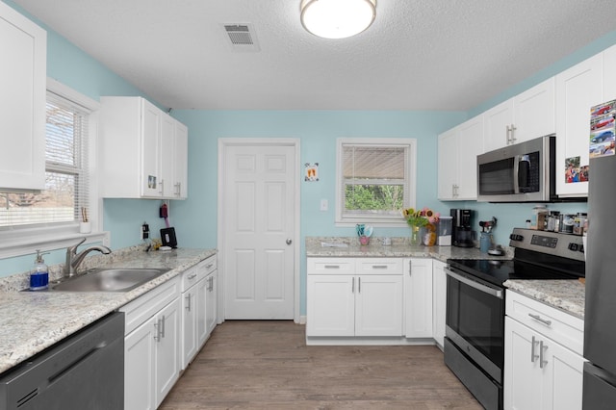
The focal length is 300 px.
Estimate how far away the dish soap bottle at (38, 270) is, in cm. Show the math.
Endpoints: (40, 250), (38, 290)
Real span ~ 22.0 cm
Span in the image = sqrt((40 - 38)**2 + (290 - 250)**2) = 40 px
Depth = focal length * real span / span in the image = 300 * 22.0 / 40 = 165.0 cm
